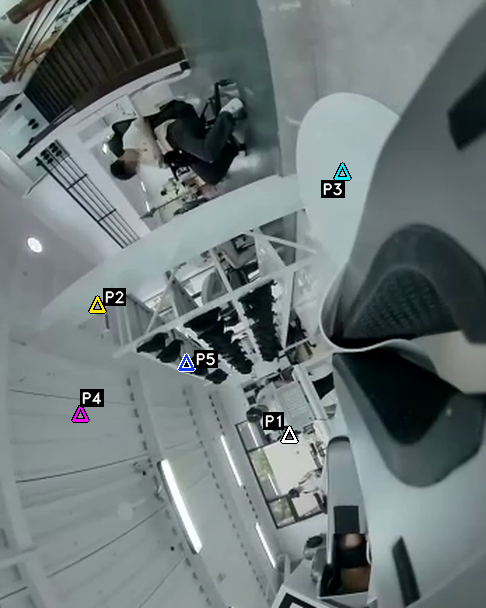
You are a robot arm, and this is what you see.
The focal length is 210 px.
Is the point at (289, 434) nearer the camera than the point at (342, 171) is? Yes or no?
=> No
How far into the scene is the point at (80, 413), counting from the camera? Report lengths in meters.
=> Around 1.60 m.
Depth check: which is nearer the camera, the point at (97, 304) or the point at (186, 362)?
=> The nearer one is the point at (97, 304).
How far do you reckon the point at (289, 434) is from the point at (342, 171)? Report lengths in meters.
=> It's about 3.79 m.
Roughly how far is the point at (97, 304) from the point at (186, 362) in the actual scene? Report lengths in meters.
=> approx 0.99 m
